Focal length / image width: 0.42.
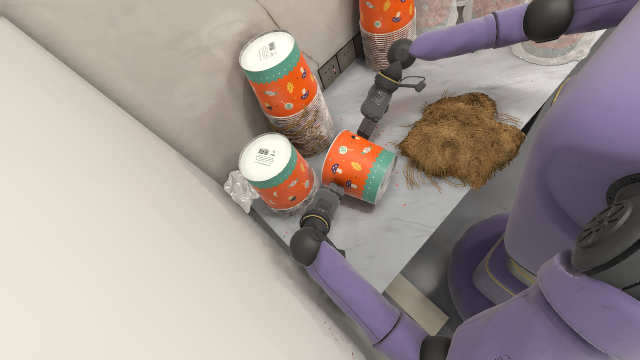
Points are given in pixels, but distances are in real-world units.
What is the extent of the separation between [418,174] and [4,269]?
0.784 metres

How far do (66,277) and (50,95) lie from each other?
30.0 centimetres

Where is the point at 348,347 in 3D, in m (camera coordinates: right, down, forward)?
(0.049, 0.288, 0.486)

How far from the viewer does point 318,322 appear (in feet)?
1.506

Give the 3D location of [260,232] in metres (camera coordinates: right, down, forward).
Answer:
(-0.166, 0.146, 0.788)

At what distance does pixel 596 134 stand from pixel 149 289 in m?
0.417

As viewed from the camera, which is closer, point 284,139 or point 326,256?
point 326,256

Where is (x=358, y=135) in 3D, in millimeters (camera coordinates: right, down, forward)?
(105, -121, 769)

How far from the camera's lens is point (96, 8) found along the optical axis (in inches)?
20.03

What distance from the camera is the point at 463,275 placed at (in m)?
1.104

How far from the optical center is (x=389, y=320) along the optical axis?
459 mm

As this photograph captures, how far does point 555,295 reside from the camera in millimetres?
285

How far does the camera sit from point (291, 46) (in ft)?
2.160

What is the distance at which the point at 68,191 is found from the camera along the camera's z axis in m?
0.189

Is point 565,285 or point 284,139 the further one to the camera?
point 284,139

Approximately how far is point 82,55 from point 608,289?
82.3 centimetres

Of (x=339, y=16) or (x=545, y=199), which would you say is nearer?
(x=545, y=199)

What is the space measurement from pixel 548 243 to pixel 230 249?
48.2 cm

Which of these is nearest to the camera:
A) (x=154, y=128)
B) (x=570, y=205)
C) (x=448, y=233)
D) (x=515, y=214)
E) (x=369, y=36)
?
(x=570, y=205)

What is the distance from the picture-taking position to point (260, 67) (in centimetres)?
65.4

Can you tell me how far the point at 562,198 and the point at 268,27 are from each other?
735 millimetres

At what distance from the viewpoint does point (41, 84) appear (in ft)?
1.065

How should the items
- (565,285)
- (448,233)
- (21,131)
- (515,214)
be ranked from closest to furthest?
(21,131) → (565,285) → (515,214) → (448,233)
